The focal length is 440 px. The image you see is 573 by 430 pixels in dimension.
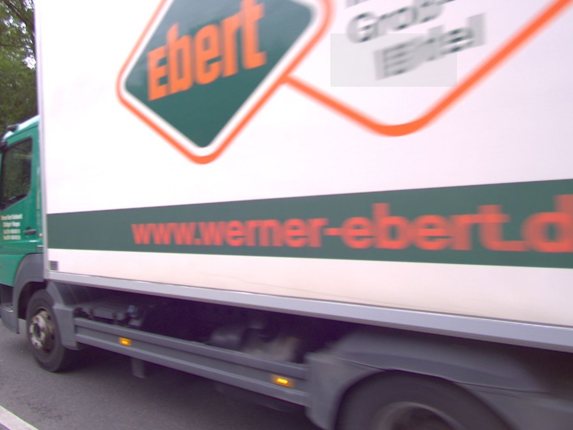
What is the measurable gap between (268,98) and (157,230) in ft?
3.61

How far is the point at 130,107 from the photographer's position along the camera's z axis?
9.53ft

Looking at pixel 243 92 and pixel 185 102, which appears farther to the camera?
pixel 185 102

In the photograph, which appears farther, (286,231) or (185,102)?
(185,102)

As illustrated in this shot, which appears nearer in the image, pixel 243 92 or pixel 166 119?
pixel 243 92

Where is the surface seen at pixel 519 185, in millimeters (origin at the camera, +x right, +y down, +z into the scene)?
(820, -104, 1706)

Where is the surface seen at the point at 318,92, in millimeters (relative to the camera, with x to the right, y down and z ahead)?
(144, -553, 2097)

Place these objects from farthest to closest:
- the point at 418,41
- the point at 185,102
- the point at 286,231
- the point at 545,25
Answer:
the point at 185,102 > the point at 286,231 > the point at 418,41 > the point at 545,25

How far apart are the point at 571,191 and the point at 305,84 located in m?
1.12

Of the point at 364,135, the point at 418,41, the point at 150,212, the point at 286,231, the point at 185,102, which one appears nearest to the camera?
the point at 418,41

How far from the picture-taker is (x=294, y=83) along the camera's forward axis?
2159mm

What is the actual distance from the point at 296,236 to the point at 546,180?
3.28 ft

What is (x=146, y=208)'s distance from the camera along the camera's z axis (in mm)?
2799

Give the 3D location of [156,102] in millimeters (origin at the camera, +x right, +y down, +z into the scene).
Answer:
(-832, -703, 2753)

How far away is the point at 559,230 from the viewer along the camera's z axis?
1.65m

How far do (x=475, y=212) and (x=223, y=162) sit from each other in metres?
1.30

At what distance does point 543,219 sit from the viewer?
1.66 meters

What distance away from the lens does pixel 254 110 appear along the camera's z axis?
92.6 inches

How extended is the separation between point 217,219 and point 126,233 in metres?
0.88

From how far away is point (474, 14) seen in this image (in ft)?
5.77

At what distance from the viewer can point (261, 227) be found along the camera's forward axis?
2.35 meters

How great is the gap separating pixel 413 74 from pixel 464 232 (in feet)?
2.13

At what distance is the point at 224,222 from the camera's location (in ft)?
7.93
